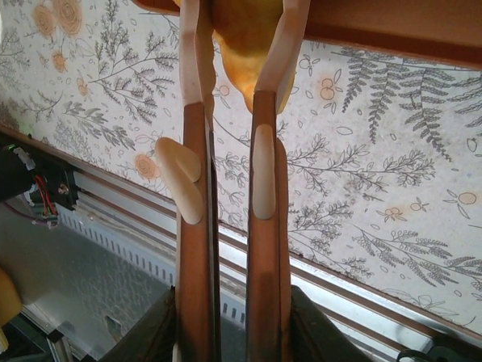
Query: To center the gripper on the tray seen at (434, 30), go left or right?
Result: My answer: right.
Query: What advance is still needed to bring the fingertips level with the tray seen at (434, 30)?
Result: 108mm.
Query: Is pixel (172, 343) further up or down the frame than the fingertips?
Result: In the frame, pixel (172, 343) appears further down.
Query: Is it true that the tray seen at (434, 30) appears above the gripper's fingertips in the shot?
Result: Yes.
